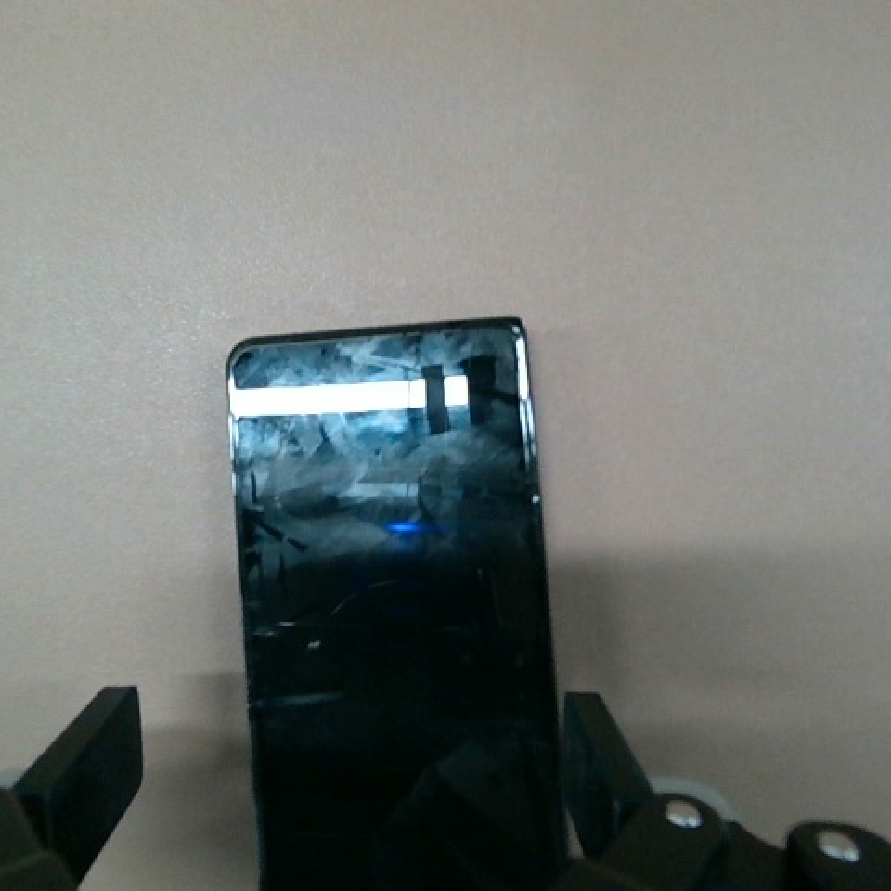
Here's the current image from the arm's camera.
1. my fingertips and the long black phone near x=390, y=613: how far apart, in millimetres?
23 millimetres
